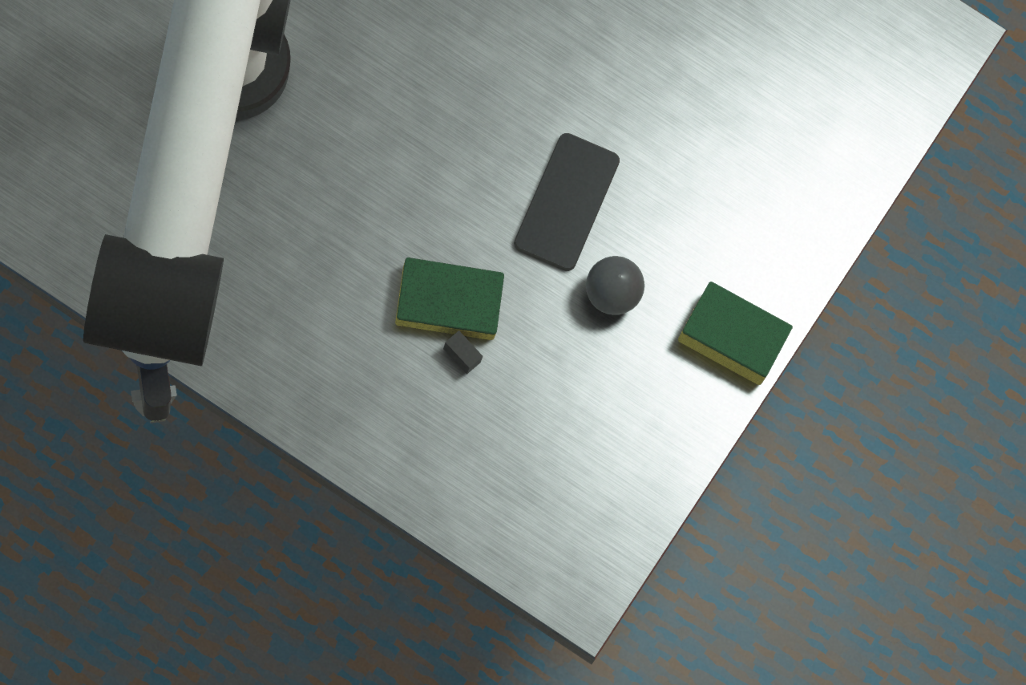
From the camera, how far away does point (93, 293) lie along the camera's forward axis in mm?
2970

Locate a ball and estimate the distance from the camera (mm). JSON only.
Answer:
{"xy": [615, 285], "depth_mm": 3676}

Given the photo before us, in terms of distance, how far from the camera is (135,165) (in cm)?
371.8

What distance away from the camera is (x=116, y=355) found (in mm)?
4505

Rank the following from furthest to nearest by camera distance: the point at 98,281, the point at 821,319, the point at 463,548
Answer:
the point at 821,319
the point at 463,548
the point at 98,281

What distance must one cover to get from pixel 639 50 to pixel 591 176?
0.173 m

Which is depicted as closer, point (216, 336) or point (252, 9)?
point (252, 9)

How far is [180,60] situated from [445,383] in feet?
2.471

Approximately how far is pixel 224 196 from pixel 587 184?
416mm

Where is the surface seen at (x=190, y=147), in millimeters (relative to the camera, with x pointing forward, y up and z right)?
(3016, 179, -297)

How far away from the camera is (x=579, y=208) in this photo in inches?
148.01

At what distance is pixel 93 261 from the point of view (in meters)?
3.677

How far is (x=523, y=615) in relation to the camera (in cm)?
363.1

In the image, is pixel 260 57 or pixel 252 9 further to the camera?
pixel 260 57

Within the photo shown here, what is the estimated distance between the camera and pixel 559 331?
372.0cm

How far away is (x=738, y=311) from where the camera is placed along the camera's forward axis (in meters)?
3.714

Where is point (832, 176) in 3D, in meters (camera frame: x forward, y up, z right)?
(3.819, 0.193, 0.372)

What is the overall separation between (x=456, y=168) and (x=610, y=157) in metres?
0.179
